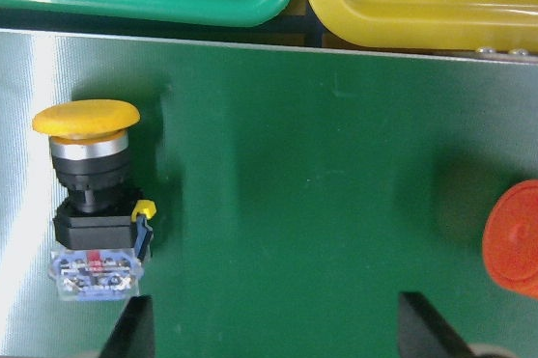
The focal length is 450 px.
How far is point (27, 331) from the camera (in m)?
0.21
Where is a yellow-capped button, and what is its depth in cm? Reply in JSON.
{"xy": [84, 118], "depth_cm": 15.9}
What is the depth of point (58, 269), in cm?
18.0
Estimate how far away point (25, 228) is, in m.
0.20
